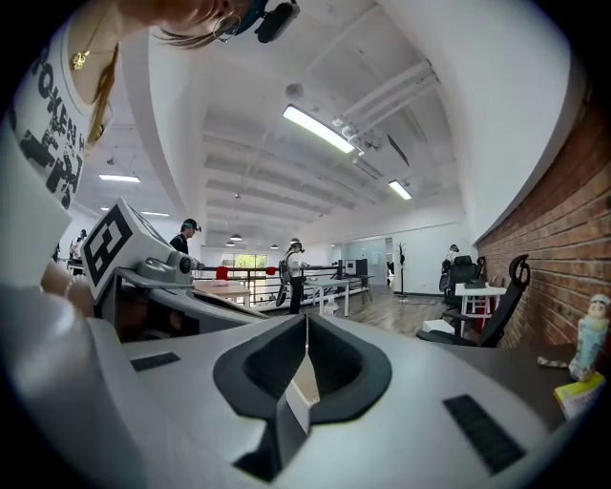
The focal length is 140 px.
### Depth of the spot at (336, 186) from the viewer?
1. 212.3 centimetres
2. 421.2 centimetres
2

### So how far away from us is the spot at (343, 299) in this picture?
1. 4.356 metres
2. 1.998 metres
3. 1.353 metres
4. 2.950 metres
1

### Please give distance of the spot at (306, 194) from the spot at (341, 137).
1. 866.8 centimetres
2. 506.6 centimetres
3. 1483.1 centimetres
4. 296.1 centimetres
4

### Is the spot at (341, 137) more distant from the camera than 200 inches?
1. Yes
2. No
2

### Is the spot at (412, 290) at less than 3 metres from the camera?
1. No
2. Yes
1

